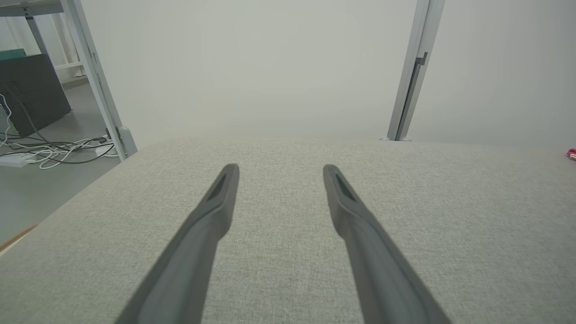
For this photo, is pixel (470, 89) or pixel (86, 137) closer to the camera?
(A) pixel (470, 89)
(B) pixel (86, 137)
(A) pixel (470, 89)
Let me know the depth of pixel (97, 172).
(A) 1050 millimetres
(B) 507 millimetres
(A) 1050 millimetres
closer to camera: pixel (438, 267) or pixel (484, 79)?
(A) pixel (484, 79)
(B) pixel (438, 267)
(B) pixel (438, 267)
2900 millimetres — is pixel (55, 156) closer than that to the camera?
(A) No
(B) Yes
(B) Yes
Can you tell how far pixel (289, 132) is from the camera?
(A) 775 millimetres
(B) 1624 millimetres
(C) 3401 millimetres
(A) 775 millimetres
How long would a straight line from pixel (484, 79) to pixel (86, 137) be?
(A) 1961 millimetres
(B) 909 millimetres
(A) 1961 millimetres
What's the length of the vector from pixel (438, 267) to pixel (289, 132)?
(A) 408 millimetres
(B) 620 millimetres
(B) 620 millimetres
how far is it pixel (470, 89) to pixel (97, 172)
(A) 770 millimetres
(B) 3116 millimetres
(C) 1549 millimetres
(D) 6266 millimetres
(C) 1549 millimetres
